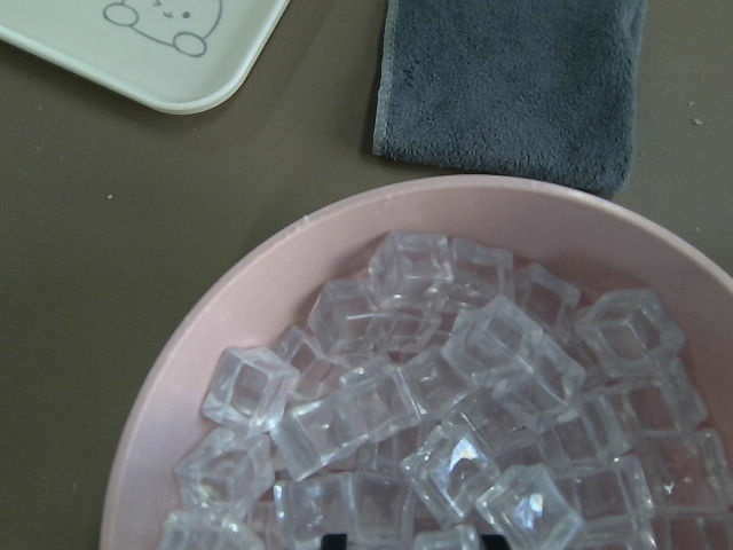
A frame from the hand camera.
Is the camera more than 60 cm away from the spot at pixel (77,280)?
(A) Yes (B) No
B
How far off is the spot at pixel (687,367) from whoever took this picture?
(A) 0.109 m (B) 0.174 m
B
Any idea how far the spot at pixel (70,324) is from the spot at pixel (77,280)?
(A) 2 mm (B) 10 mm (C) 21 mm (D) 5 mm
C
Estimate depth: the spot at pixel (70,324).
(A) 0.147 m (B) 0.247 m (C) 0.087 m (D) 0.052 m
B
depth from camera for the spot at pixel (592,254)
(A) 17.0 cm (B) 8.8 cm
A
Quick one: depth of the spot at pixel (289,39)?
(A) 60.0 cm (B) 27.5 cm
B
